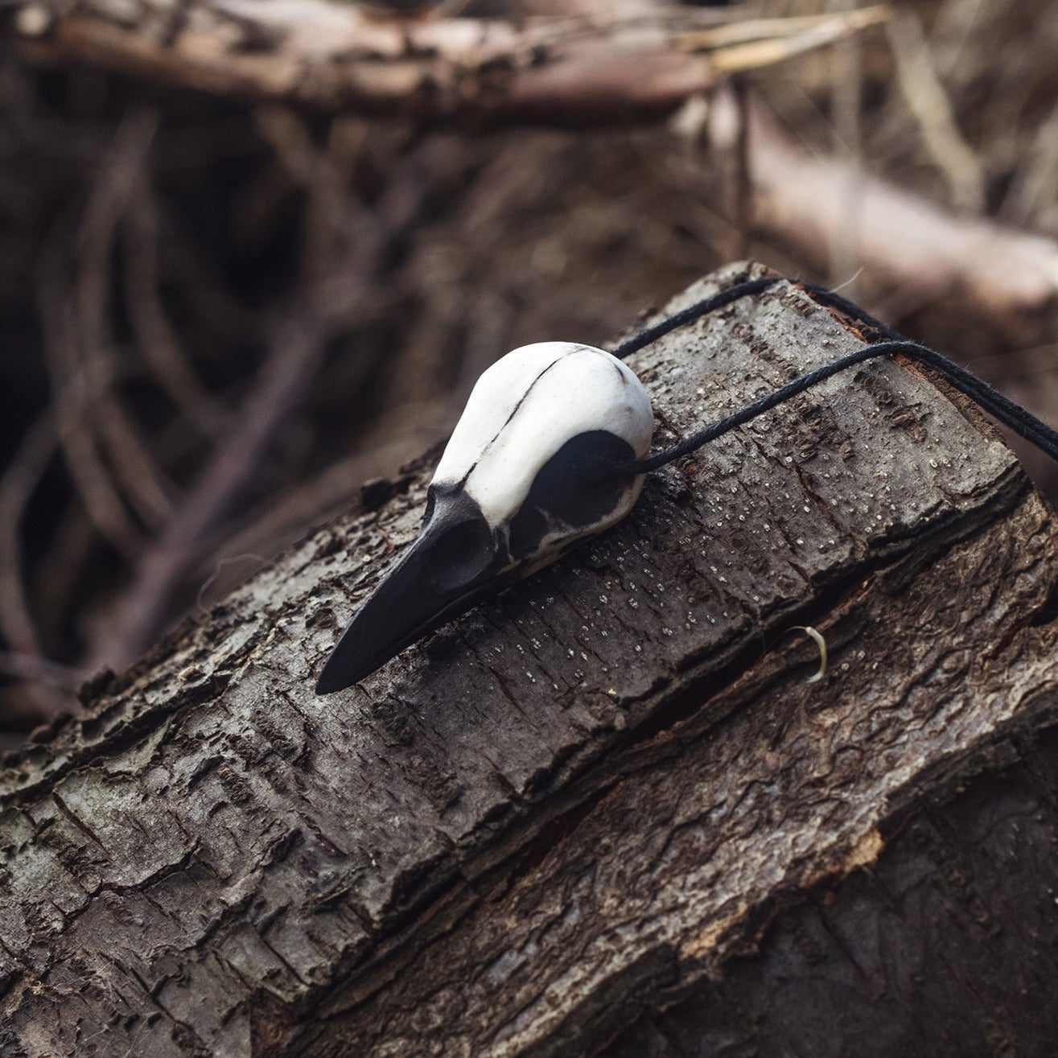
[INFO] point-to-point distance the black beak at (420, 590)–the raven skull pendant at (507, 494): 1.5 cm
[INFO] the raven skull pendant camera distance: 16.4 cm
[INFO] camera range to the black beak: 16.4 cm
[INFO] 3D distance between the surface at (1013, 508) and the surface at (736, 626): 3.5 cm
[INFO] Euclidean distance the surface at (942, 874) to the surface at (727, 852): 2.3 cm
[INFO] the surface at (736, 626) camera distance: 16.3 cm
